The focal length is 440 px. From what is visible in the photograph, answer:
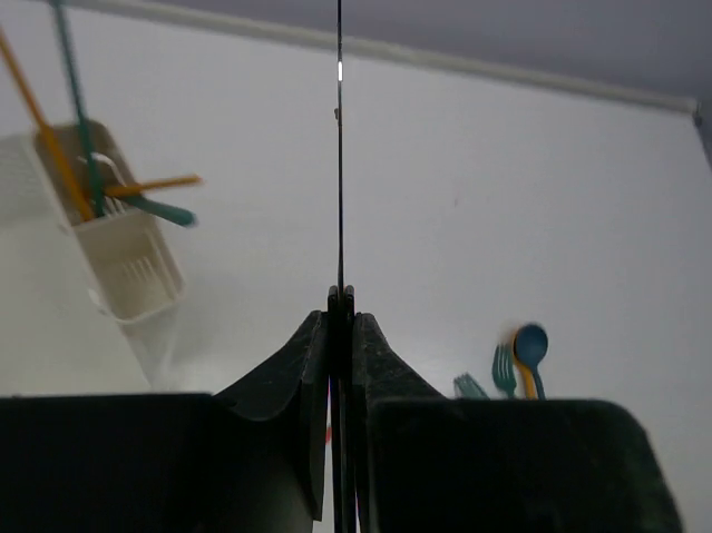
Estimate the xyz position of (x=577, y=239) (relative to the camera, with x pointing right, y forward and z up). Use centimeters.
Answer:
(27.2, 52.9, 3.3)

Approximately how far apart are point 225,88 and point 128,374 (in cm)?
30.4

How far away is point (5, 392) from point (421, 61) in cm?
55.2

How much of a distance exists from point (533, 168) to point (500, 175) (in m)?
0.05

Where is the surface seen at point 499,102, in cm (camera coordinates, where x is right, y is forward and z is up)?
(19.0, 57.4, 21.6)

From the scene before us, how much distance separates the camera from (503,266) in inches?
19.06

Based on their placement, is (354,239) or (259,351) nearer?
(259,351)

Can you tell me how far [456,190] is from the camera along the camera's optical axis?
19.79 inches

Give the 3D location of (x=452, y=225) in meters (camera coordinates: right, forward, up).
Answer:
(0.108, 0.485, 0.046)

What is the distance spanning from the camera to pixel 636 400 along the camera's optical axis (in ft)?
1.55

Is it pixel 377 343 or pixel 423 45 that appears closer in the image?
pixel 377 343

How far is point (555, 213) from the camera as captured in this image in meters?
0.53

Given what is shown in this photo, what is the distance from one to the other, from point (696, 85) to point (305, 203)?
683 mm

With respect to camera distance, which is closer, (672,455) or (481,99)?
(672,455)

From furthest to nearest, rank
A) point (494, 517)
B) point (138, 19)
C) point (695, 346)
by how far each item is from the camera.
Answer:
point (695, 346) > point (138, 19) > point (494, 517)

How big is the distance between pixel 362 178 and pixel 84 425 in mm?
455

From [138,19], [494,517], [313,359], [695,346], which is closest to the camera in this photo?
[494,517]

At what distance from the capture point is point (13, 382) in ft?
1.06

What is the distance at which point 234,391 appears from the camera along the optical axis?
80 millimetres

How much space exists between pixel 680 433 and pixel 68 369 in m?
0.61

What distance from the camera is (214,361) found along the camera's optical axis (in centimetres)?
37.0

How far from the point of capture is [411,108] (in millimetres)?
528

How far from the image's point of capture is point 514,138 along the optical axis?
558 mm
